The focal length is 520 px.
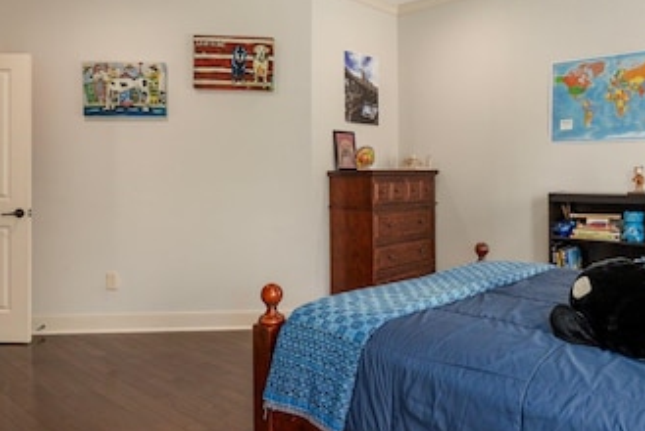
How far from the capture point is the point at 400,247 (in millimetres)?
4267

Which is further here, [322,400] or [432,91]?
[432,91]

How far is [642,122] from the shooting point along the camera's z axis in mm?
3421

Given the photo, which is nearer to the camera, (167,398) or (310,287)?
(167,398)

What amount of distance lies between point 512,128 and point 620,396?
10.6 ft

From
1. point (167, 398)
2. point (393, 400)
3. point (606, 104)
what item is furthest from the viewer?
point (606, 104)

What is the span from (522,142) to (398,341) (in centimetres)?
299

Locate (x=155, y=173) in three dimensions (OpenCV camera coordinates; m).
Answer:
(-1.27, -0.34, 4.08)

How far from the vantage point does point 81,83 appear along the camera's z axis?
13.2ft

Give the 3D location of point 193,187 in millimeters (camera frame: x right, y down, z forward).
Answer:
(-991, -233, 4104)

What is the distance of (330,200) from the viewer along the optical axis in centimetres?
427

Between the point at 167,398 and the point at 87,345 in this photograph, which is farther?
the point at 87,345

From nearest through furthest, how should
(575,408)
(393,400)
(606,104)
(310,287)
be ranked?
(575,408) < (393,400) < (606,104) < (310,287)

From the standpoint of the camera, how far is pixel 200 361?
3384 mm

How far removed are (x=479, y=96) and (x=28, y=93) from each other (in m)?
3.46

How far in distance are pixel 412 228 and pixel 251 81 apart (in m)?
1.79

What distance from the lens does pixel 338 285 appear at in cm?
425

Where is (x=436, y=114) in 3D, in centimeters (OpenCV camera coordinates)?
(104, -92, 458)

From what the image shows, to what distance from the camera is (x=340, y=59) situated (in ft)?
14.2

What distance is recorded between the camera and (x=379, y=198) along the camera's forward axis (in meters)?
4.00

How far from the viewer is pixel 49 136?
4062mm

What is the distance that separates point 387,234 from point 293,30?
1780 millimetres

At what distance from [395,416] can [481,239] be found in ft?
10.2
